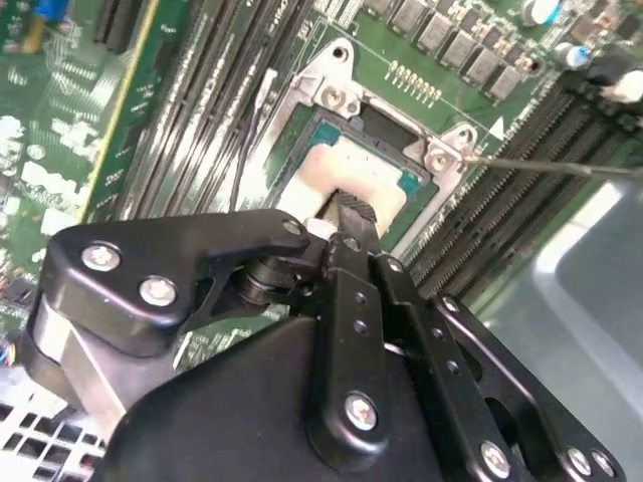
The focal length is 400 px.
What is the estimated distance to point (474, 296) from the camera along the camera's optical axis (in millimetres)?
189

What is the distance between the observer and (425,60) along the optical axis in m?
0.140

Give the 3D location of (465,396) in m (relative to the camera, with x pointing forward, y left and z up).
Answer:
(0.080, -0.030, -0.032)

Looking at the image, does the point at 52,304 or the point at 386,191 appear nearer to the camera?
the point at 52,304

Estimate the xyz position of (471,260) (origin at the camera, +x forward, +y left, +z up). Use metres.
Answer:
(0.179, -0.068, -0.010)

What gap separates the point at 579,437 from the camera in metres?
0.091

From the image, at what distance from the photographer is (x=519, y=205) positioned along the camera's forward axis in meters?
0.166

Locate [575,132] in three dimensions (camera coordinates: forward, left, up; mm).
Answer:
(151, -98, 41)

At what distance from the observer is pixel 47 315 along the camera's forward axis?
7.0 cm

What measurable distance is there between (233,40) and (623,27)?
134 mm

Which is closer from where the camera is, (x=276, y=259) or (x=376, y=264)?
(x=276, y=259)

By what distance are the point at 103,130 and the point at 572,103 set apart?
0.175 m

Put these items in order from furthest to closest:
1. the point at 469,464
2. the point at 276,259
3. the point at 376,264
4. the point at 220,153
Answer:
the point at 220,153, the point at 376,264, the point at 276,259, the point at 469,464

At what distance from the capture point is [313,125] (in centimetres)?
14.6

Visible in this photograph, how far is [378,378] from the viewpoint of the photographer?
0.243 ft

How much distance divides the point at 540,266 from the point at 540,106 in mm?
71

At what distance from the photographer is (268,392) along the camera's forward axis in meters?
0.068

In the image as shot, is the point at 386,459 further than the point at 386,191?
No

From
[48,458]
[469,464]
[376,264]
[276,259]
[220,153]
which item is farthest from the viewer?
[48,458]

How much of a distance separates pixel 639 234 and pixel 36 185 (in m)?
0.235

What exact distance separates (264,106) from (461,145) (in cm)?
7.6

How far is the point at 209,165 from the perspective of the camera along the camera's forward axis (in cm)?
15.5

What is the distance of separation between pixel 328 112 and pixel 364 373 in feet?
0.330
